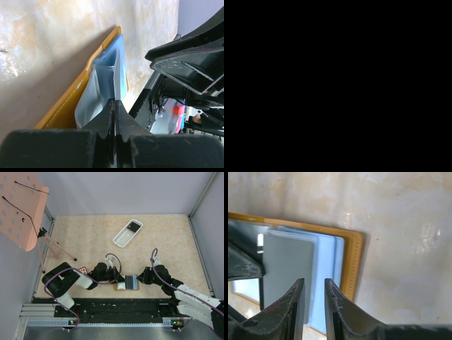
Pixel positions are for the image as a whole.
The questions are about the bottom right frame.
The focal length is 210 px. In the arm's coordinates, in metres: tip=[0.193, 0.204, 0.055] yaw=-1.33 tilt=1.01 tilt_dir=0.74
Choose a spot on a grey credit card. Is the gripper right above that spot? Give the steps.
Grey credit card: pixel (286, 266)
Going straight down, the gripper lands at: (342, 276)
Error right in the image ≈ -0.048 m
Error up in the image ≈ 0.006 m
Image right, in the arm's axes = (cos(yaw), sin(yaw)) = (cos(-1.33), sin(-1.33)) = (0.238, -0.971)
Image up, in the arm's axes = (-sin(yaw), cos(yaw)) = (0.971, 0.238)
Move = error right × image right + error up × image up = -0.048 × (0.238, -0.971) + 0.006 × (0.971, 0.238) = (-0.006, 0.048) m
Goal = tip + move = (0.193, 0.204) + (-0.006, 0.048) = (0.187, 0.252) m
Length of the move = √((-0.006)² + 0.048²) = 0.048 m
Lined up (within 0.02 m)? 0.048 ≥ 0.02, so no
